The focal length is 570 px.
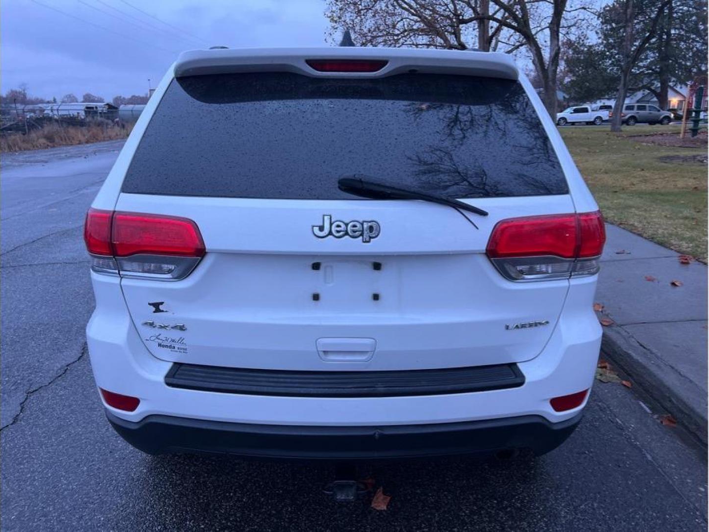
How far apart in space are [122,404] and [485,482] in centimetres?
179

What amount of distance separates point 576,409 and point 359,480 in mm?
1133

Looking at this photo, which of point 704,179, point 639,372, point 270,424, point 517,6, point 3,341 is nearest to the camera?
point 270,424

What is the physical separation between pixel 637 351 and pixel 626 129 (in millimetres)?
38682

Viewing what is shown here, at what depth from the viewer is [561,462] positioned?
3.03 meters

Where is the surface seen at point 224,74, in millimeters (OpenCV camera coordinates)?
(-541, -796, 2345)

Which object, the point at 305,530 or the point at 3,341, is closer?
the point at 305,530

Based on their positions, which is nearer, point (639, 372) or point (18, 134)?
point (639, 372)

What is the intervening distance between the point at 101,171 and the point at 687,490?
60.4 ft

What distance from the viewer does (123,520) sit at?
2.59 metres

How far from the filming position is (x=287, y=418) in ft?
6.81

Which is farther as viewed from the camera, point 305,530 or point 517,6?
point 517,6

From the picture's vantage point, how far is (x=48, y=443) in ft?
10.5

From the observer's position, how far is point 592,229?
2214mm

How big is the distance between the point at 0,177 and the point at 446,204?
18.5 metres

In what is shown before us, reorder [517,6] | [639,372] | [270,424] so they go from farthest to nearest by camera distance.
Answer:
1. [517,6]
2. [639,372]
3. [270,424]

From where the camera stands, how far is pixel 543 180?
7.26ft

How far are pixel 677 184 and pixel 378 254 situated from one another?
38.9ft

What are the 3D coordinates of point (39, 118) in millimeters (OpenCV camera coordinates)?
(-21310, -9931, 38168)

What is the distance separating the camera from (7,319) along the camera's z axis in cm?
513

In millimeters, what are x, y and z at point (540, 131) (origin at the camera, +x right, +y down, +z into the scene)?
(771, -558, 2341)

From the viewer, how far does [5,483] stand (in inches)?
113

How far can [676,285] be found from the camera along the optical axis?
17.7 ft
